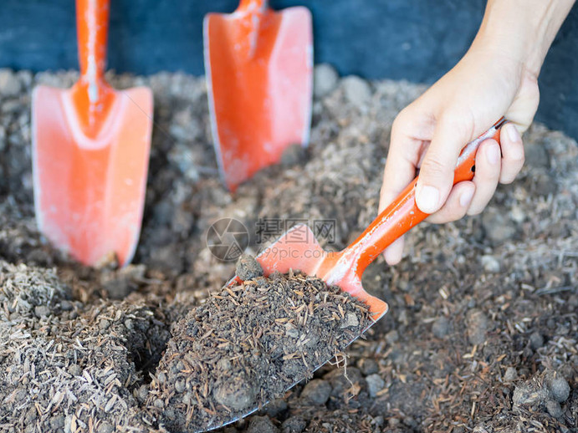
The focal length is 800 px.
Query: How far is the trowel handle at (x=409, y=208) from me, looking through this camera? [millimeters]
Result: 456
Query: From this vantage point, how far off is the orange shovel at (x=355, y=254)? [millimeters]
Result: 465
Query: How far off is the shovel blade at (x=258, y=87) from whoever took this picture? [millimeters]
Result: 647
Query: Does the point at (x=549, y=412) or the point at (x=27, y=71) sit farther from the camera?
Result: point at (x=27, y=71)
